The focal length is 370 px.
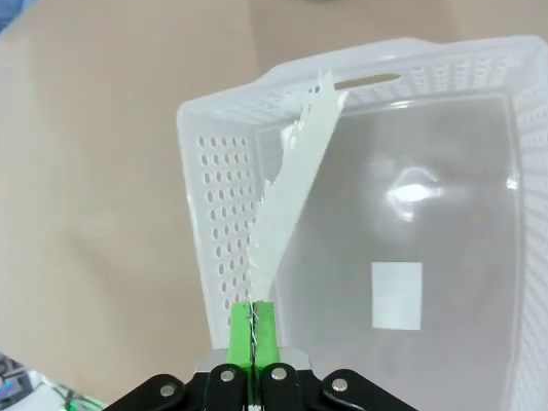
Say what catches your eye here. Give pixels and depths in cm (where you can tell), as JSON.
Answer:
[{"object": "basket", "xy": [213, 216], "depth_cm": 23.7}, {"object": "paper", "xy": [292, 188]}]

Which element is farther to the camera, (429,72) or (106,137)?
(106,137)

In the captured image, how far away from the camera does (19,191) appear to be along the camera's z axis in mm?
454

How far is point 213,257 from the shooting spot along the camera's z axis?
0.759 feet

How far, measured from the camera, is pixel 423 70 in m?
0.179

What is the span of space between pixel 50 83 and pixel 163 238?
266 mm

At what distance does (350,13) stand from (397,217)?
14.9cm

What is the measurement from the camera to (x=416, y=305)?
0.242 meters

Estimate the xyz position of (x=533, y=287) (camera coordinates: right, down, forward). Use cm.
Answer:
(16.2, 4.8, 18.9)

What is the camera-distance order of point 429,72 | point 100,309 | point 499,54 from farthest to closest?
1. point 100,309
2. point 429,72
3. point 499,54

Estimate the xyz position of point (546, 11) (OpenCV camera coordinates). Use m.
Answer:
(0.187, -0.134, 0.181)

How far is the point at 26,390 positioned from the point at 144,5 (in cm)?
338.7

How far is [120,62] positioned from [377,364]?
365 mm

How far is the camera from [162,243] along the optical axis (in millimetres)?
337

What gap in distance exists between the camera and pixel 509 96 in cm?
20.2

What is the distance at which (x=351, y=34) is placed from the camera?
0.244 metres

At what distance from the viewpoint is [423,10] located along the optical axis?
22.0 centimetres

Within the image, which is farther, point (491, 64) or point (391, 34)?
point (391, 34)
